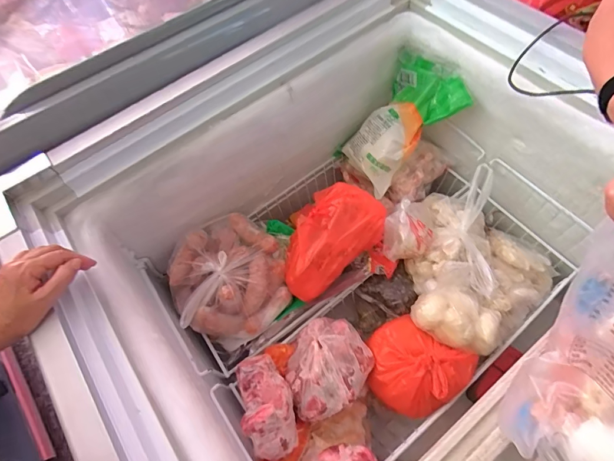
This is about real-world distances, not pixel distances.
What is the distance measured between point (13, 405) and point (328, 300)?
3.157 feet

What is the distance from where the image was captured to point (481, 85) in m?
0.68

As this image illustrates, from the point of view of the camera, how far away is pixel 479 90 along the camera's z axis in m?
0.69

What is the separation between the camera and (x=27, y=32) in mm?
729

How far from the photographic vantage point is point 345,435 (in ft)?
2.14

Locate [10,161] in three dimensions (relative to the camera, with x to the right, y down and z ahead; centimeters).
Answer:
(-43.0, -10.0, 52.3)

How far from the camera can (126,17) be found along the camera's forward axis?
871mm

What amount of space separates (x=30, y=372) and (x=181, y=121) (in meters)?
1.17

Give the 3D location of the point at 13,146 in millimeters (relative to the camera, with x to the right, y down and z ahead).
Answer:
(-422, -121, 519)

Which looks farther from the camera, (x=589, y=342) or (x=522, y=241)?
(x=522, y=241)

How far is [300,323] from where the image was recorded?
0.76 metres

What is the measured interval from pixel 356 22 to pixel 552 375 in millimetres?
665

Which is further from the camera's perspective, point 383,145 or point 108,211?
point 383,145

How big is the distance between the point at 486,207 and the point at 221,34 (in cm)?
68.2

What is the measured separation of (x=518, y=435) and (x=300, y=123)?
2.015ft

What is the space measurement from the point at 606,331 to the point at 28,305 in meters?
0.56

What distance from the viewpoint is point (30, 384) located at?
1.18m

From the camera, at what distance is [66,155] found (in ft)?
1.75

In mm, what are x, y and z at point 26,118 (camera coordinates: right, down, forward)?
(-402, -160, 516)

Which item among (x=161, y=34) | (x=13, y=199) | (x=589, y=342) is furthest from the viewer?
(x=161, y=34)

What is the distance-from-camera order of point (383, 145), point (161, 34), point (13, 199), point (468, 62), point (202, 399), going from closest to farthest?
point (202, 399)
point (13, 199)
point (161, 34)
point (468, 62)
point (383, 145)

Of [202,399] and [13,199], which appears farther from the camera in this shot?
[13,199]

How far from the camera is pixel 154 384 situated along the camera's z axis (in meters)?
0.45
